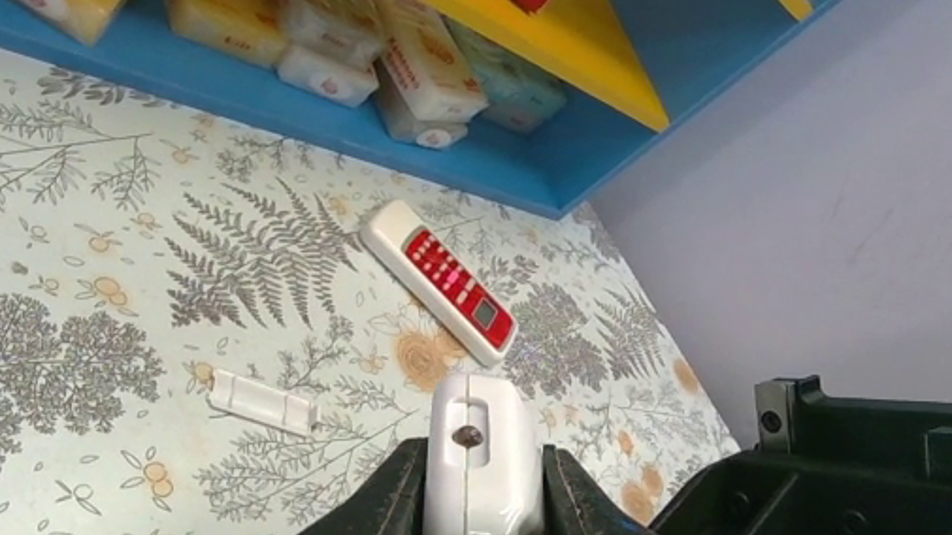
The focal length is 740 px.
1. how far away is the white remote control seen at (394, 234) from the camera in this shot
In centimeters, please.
50.2
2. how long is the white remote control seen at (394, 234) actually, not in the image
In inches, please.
5.2
